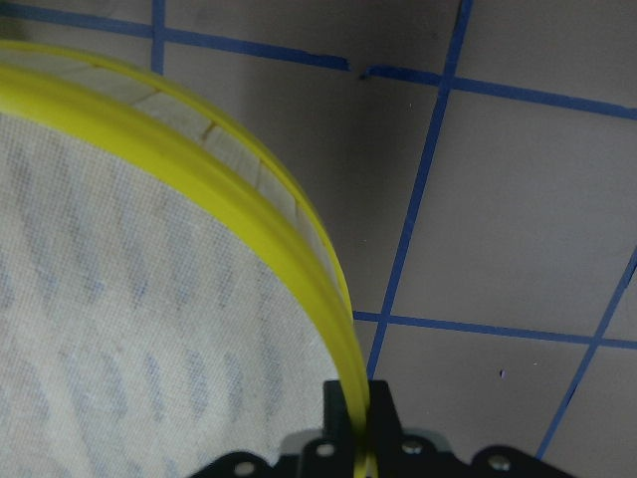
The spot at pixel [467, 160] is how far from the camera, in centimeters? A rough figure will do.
41
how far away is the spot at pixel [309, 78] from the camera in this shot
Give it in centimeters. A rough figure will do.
38
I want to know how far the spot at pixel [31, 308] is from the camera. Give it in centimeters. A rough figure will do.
16
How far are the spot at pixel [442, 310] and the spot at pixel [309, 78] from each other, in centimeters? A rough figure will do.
27
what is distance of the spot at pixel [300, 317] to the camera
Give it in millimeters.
156
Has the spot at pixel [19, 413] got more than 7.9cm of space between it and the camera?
Yes
